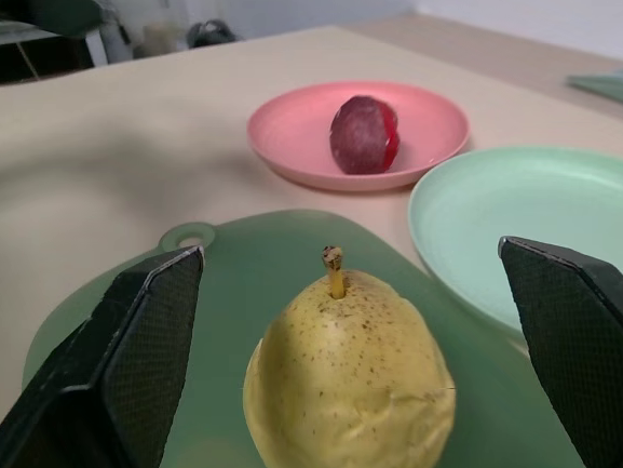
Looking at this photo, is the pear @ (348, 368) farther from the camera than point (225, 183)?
no

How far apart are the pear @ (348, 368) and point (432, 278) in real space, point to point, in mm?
141

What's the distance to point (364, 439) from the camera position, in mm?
117

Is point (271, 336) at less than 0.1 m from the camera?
no

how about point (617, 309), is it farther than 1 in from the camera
yes

